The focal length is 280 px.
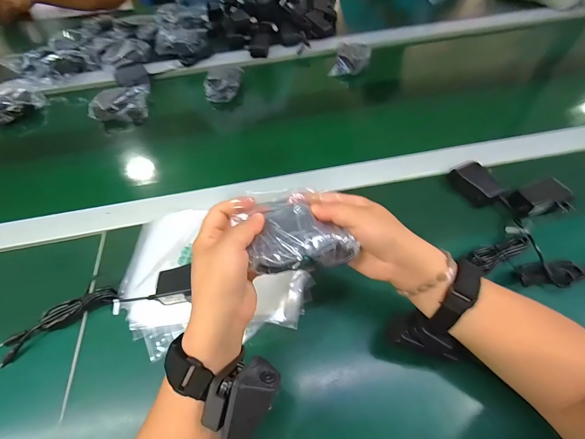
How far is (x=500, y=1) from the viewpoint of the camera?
0.898 m

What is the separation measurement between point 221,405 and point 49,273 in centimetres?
47.0

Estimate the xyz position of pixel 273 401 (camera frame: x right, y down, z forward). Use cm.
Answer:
(-2.1, 20.2, 31.5)

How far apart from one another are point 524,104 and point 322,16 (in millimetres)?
995

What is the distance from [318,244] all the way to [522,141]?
88.6cm

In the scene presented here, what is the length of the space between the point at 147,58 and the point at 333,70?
1.578ft

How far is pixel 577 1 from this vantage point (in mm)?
758

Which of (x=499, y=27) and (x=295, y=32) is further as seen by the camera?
(x=499, y=27)

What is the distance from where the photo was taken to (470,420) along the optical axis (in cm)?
28.9

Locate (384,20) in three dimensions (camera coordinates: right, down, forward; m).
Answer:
(0.329, -0.706, 1.006)

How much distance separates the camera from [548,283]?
0.354m

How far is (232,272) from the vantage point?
0.742 ft

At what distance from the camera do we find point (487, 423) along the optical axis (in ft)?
0.930

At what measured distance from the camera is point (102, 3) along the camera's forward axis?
0.967m

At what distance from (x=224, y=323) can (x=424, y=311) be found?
7.50 inches

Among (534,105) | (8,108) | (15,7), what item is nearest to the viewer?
(8,108)

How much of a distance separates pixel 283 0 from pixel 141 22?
0.418 metres

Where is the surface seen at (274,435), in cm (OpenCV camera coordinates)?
(-1.9, 22.5, 29.6)

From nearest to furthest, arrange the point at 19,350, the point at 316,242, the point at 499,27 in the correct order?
the point at 316,242 < the point at 19,350 < the point at 499,27

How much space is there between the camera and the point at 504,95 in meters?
1.210

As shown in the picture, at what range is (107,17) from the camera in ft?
2.778

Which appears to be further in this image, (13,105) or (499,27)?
(499,27)
